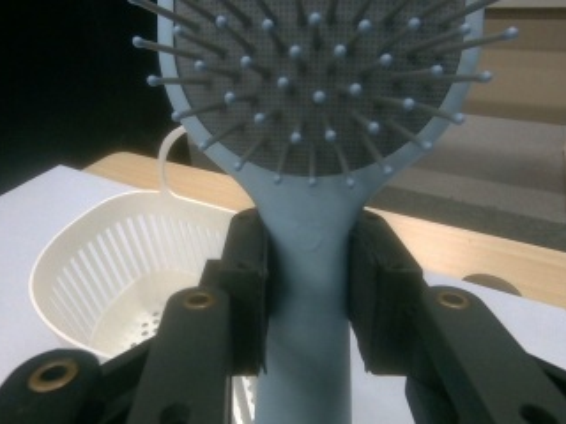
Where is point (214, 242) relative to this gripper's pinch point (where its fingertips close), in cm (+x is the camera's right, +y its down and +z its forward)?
(-5.3, 1.5, 15.8)

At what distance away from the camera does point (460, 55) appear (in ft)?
0.254

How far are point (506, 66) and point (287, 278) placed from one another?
1534mm

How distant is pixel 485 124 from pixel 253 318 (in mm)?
2419

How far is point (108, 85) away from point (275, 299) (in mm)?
1352

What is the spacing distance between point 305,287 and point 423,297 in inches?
1.10

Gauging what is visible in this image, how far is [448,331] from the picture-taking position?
0.062 meters

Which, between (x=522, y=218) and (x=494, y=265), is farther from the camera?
(x=522, y=218)

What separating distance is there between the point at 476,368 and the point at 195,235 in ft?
0.782

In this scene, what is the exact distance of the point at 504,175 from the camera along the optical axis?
5.644 ft

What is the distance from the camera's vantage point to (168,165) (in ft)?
1.821

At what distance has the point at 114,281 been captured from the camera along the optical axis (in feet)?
0.904

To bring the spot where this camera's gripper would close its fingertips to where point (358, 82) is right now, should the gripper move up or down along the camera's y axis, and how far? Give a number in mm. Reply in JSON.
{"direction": "up", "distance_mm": 33}

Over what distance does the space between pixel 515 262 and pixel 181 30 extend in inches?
15.20

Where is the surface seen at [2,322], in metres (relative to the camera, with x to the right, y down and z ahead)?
(-0.236, 0.093, 0.313)

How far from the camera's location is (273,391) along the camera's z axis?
0.096 meters

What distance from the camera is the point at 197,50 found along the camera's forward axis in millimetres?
79

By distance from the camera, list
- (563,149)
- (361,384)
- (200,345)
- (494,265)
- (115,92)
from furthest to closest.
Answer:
(563,149) > (115,92) > (494,265) > (361,384) > (200,345)

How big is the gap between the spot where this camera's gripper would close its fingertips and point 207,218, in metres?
0.156

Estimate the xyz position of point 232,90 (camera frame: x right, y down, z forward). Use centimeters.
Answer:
(-1.1, -2.6, 8.1)

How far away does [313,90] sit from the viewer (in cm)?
7.9

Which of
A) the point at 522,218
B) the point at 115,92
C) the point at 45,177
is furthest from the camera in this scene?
the point at 522,218

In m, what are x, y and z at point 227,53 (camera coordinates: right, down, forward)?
(-0.011, -0.032, 0.078)

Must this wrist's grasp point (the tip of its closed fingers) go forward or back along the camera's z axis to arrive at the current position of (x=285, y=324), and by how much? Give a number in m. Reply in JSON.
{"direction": "back", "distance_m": 0.021}

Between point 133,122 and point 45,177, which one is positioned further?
point 133,122

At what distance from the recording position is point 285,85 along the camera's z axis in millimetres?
78

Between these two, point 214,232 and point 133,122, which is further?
point 133,122
